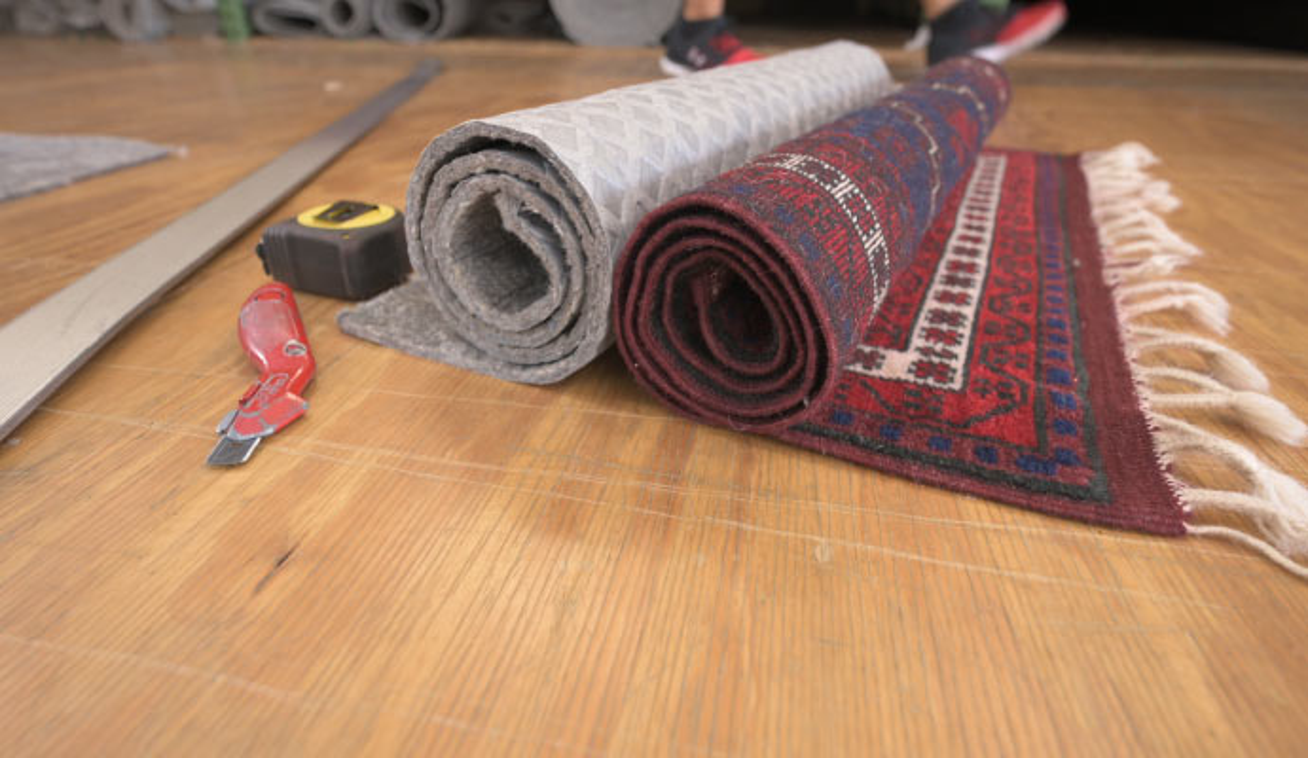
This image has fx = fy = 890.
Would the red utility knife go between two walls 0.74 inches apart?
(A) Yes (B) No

(B)

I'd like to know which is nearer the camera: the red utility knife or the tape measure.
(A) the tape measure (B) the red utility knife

(B)

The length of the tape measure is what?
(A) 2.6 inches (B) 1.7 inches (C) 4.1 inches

(C)

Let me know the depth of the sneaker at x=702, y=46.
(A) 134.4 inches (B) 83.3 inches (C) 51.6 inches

(C)

